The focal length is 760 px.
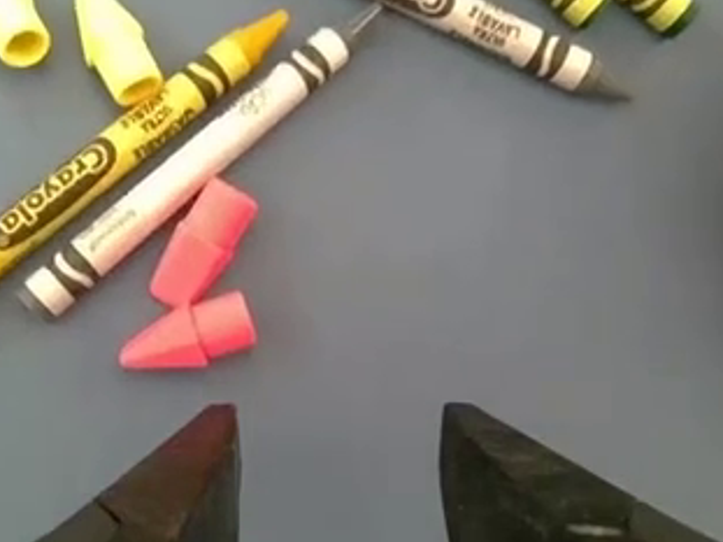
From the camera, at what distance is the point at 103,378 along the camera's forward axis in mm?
137

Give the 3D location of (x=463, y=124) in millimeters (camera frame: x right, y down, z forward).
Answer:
(20, -30, 162)

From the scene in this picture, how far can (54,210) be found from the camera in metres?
0.134

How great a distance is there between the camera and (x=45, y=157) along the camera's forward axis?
0.142 metres

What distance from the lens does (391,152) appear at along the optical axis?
0.158m

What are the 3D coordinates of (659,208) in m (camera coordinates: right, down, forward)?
(0.062, -0.013, 0.169)

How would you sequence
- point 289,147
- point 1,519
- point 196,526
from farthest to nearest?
point 289,147
point 1,519
point 196,526

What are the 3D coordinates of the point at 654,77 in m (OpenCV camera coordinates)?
(0.063, -0.041, 0.174)

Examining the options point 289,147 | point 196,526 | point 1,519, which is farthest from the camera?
point 289,147

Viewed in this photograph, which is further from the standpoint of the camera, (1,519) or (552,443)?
(552,443)

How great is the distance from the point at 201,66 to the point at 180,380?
6.0 centimetres

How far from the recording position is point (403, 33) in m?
0.163

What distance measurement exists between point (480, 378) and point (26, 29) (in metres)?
0.109

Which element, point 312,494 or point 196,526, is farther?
point 312,494

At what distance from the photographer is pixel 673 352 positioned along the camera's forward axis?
0.164 metres

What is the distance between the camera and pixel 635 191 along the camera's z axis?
0.169 meters

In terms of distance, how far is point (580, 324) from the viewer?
0.527 feet

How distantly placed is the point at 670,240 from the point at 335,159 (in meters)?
0.073

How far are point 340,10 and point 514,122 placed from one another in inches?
1.69

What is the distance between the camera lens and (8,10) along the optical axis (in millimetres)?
136

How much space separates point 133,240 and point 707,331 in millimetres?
119

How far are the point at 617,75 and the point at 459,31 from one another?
1.45 inches

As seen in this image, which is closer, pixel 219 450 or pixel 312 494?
pixel 219 450
